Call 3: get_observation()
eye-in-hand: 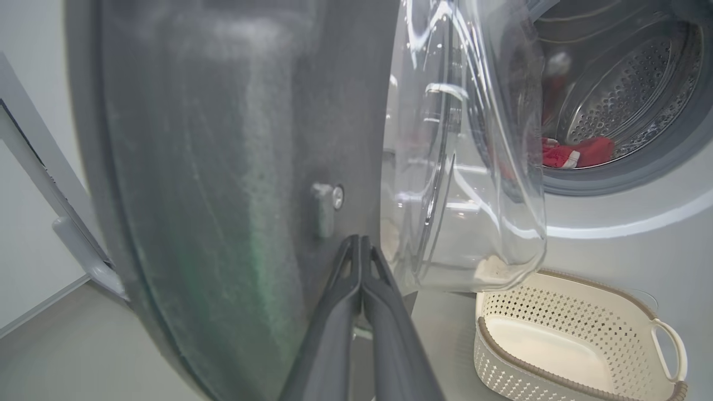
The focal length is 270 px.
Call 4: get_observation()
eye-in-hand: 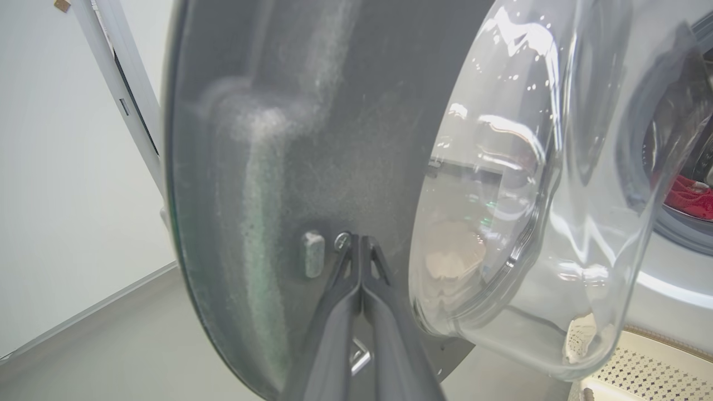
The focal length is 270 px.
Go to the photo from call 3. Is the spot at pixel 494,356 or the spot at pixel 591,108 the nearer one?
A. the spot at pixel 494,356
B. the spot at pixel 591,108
A

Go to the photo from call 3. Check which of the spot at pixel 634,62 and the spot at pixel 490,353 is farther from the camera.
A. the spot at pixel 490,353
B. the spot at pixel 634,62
B

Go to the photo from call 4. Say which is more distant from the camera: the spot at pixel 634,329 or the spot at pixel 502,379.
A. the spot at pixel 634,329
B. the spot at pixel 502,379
B

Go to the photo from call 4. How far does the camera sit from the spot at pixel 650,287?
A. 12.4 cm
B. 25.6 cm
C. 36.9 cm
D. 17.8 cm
C

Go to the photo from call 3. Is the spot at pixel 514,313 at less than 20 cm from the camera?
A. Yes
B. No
B

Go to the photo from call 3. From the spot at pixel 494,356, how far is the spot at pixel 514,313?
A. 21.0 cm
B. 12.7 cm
A

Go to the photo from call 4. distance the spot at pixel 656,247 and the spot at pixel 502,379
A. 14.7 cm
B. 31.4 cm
B

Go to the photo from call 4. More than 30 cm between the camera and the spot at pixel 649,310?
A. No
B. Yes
B

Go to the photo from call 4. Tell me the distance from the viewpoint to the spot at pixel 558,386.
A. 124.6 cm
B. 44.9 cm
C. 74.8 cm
B

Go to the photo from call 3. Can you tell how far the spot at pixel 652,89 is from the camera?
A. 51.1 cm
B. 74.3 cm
A

